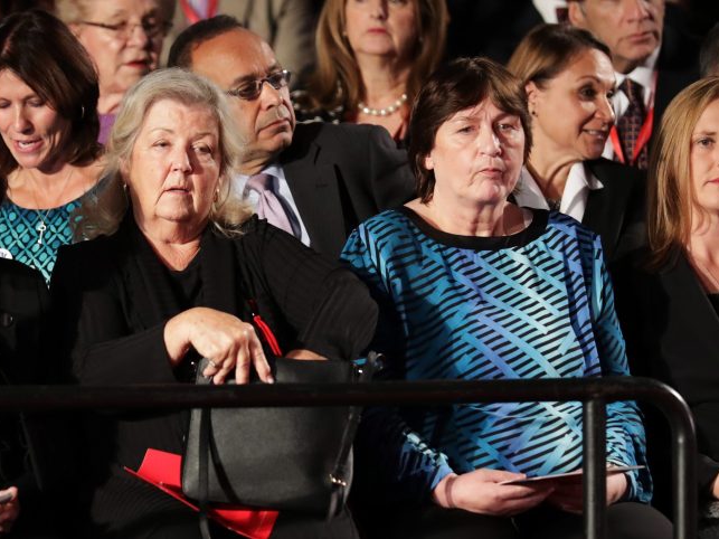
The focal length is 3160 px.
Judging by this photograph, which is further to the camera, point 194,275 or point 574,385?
point 194,275

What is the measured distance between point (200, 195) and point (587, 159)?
8.61 feet

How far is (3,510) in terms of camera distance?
671cm

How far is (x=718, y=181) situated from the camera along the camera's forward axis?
862 centimetres

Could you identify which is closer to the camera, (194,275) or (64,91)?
(194,275)

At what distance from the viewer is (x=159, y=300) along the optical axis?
7.32 meters

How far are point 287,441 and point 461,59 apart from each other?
1.77 metres

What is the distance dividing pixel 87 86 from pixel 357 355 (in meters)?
2.26

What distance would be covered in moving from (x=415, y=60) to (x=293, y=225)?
2.02m

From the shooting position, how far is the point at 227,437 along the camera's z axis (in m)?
6.63

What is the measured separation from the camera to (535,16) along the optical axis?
41.5ft

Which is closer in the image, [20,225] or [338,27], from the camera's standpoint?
[20,225]

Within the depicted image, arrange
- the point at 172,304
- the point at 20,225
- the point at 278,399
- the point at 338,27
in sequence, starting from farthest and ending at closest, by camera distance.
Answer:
1. the point at 338,27
2. the point at 20,225
3. the point at 172,304
4. the point at 278,399

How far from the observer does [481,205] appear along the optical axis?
7923 millimetres

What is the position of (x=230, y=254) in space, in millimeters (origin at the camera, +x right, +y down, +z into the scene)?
(-305, -36, 7489)

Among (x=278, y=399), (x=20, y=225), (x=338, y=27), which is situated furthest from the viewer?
(x=338, y=27)

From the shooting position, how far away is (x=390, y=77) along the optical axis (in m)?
11.1

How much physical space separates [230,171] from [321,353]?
851 millimetres

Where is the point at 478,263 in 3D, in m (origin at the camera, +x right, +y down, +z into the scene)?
(0.29, -0.02, 7.84)

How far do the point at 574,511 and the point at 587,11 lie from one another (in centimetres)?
498

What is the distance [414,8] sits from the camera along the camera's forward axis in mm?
11230

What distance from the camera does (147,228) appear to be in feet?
24.9

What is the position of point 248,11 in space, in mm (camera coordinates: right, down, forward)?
(-436, -1015, 12448)
